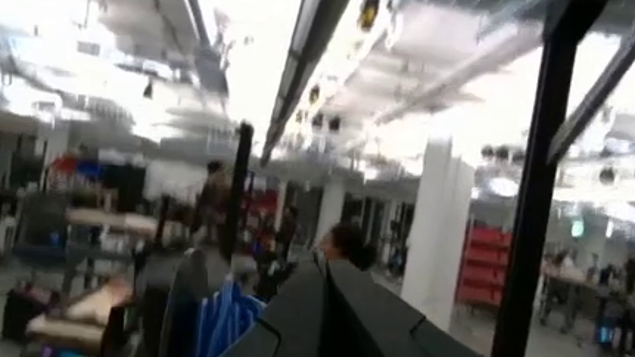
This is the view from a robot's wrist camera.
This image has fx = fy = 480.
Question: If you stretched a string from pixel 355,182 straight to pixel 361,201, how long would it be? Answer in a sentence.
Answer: Pixel 361,201 lies at a distance from pixel 355,182 of about 0.22 meters.

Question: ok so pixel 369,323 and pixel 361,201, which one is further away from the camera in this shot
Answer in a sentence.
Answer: Of pixel 369,323 and pixel 361,201, the one with the larger depth is pixel 361,201.

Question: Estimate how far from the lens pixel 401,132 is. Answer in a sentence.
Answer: Pixel 401,132 lies at roughly 5.43 meters from the camera.

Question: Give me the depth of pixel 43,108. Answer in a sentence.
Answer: The estimated depth of pixel 43,108 from the camera is 5.01 meters.

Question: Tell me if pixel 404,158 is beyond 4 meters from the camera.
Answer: Yes.

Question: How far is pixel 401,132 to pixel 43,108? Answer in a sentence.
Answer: The Euclidean distance from pixel 401,132 to pixel 43,108 measures 3.95 meters.

